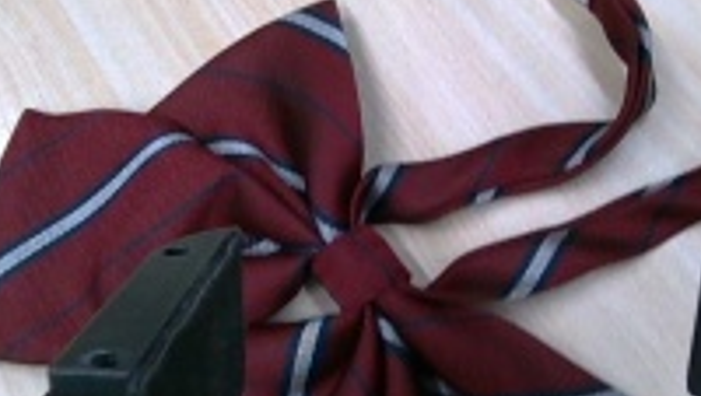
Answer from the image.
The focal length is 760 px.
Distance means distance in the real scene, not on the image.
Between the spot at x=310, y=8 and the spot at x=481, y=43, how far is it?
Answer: Approximately 42 mm.
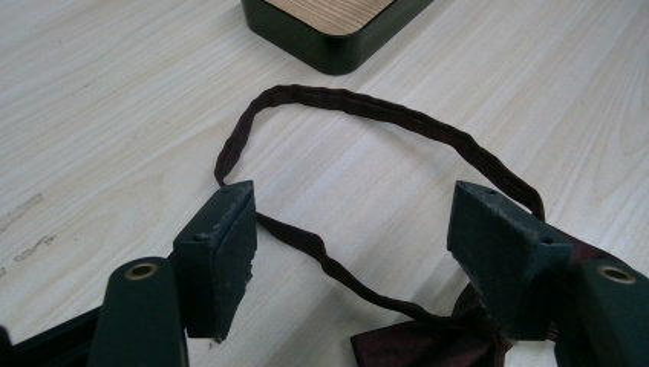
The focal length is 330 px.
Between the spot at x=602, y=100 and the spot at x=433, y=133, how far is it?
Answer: Approximately 115 mm.
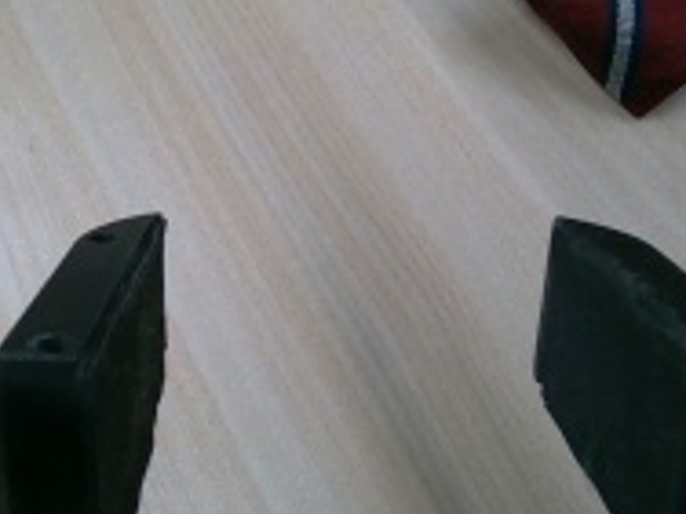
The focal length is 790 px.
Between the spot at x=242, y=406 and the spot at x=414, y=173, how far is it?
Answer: Approximately 64 mm.
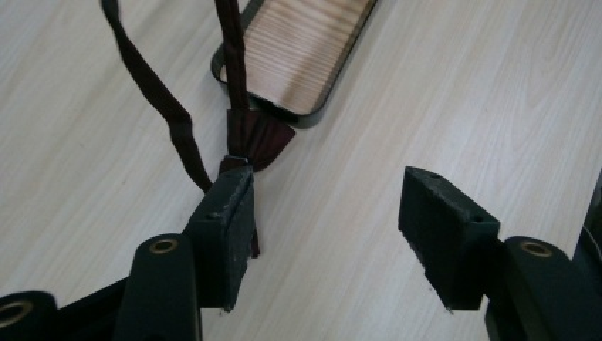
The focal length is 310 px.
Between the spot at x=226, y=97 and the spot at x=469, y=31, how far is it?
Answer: Approximately 232 mm.
